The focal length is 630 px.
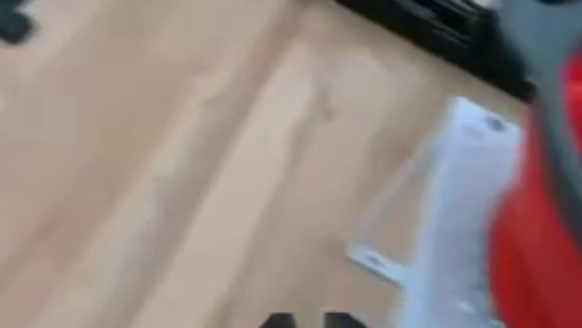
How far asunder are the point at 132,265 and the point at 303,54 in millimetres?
256

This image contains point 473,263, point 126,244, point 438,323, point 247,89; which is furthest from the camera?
point 247,89

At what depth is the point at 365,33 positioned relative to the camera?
0.586m

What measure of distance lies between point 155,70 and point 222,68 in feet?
0.178

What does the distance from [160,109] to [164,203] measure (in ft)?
0.267

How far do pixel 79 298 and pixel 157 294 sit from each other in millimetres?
42

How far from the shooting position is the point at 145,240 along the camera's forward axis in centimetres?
36.0

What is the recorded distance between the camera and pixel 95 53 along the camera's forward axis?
0.444m

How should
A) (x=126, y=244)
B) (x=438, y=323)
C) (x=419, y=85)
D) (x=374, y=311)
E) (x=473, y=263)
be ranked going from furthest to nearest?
(x=419, y=85), (x=374, y=311), (x=126, y=244), (x=473, y=263), (x=438, y=323)

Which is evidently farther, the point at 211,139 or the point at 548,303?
the point at 211,139

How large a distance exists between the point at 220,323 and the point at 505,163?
0.172 m

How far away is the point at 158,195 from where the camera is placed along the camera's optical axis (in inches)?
15.14

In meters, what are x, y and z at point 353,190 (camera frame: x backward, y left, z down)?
(-0.452, -0.044, 0.020)

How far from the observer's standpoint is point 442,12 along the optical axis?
615mm

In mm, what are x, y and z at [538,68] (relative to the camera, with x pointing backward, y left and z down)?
(-188, -71, -27)

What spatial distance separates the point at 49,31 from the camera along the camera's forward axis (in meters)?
0.440

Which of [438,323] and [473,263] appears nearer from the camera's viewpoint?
[438,323]

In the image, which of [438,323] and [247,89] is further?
[247,89]

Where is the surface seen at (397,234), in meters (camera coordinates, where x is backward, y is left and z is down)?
(-0.438, -0.074, 0.050)

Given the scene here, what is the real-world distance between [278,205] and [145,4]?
0.666 ft

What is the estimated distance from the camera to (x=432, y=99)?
55.9cm

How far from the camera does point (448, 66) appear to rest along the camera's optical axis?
60.1 cm

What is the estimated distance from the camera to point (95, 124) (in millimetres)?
403
